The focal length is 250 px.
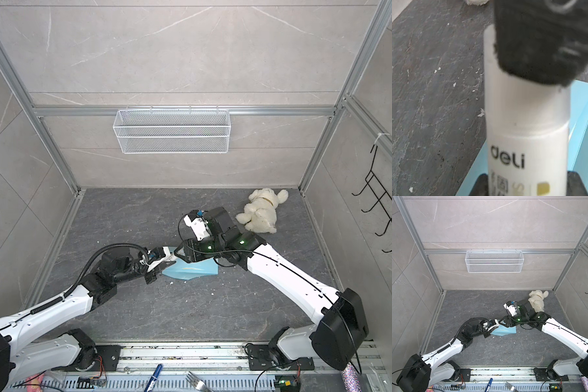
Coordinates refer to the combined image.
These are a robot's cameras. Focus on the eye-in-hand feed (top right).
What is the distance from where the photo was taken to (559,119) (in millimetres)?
68

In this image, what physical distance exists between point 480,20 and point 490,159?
0.414 metres

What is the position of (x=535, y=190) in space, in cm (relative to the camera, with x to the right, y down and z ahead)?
(1.3, 2.3, 7.3)

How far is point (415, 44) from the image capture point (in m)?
0.502

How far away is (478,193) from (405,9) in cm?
58.4

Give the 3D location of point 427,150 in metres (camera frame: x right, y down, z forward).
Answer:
(-0.076, 0.059, 0.359)

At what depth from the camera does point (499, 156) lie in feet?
0.242

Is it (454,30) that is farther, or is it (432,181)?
(454,30)

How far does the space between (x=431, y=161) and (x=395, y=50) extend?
254 millimetres

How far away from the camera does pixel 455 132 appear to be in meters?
0.355

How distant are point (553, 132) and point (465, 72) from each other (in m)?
0.346

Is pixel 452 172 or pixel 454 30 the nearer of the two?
pixel 452 172

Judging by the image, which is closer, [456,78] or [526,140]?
[526,140]

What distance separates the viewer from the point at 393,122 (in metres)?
0.411

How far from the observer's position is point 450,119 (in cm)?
37.0

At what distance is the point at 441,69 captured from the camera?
433mm

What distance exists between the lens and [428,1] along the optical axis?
0.575 m
